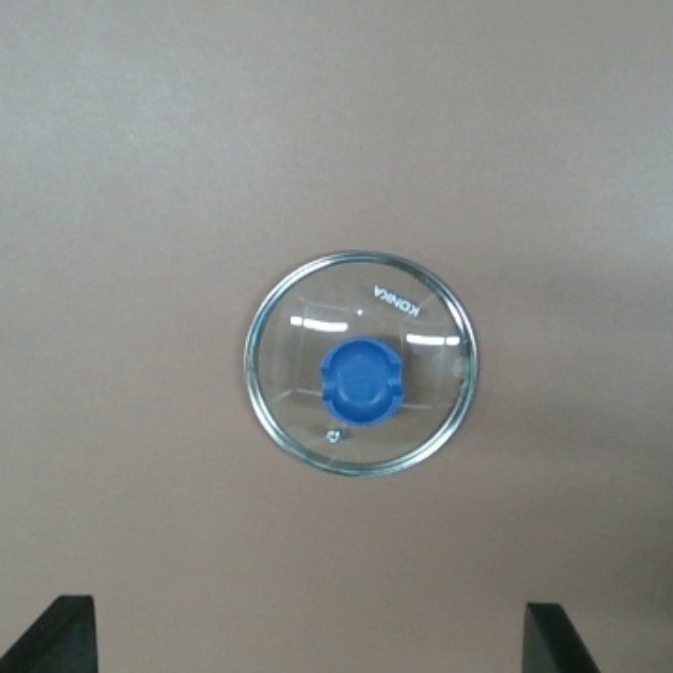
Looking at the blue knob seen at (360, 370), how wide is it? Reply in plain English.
Measured across, the blue knob seen at (360, 370) comes to 5.3cm.
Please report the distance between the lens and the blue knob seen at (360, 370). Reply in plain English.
From the look of it, the blue knob seen at (360, 370) is 49.7cm from the camera.
